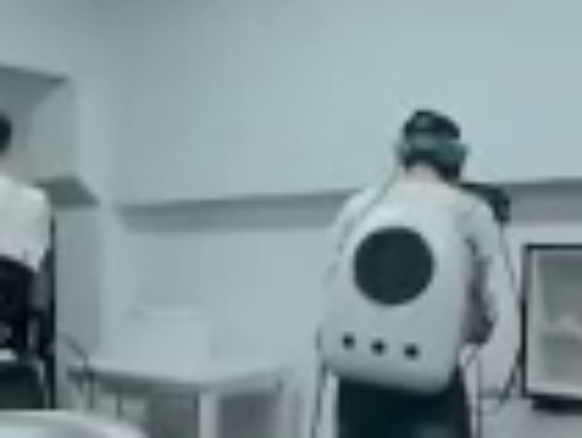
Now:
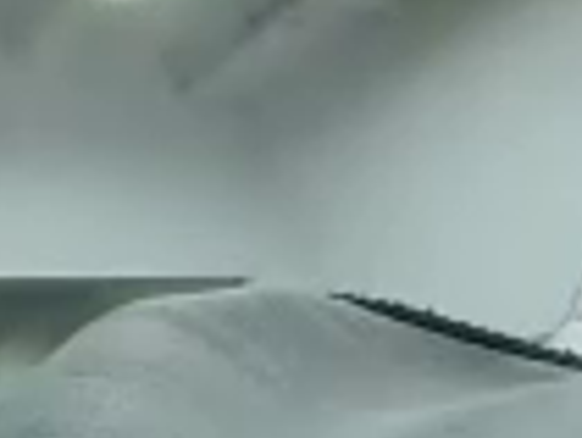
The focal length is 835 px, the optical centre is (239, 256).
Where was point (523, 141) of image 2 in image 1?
[367, 6]
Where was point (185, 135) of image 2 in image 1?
out of view
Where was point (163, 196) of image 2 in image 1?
out of view
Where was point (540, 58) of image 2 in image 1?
out of view
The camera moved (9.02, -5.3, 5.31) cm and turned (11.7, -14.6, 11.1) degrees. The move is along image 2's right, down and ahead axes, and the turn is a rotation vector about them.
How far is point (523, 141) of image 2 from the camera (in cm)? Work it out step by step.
Same point in image 1: (367, 6)
Lens distortion: too large to triangulate
Depth ≈ 312.6 cm
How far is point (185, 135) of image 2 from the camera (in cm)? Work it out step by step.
Same point in image 1: out of view, so can't triangulate
Depth ≈ 426.0 cm
